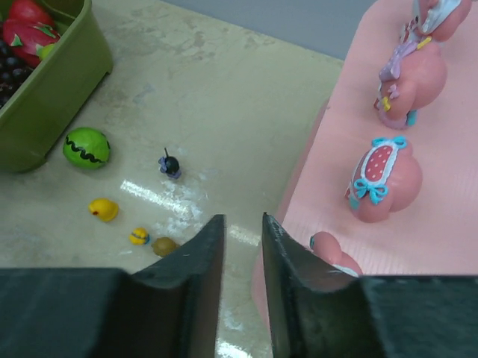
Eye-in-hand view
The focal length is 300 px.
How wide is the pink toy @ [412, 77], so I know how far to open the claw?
approx. 4.0 centimeters

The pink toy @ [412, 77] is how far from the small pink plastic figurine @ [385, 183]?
approx. 7.7 centimeters

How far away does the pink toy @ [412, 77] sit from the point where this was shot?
approx. 18.6 centimeters

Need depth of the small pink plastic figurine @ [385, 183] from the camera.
approx. 16.3 centimeters

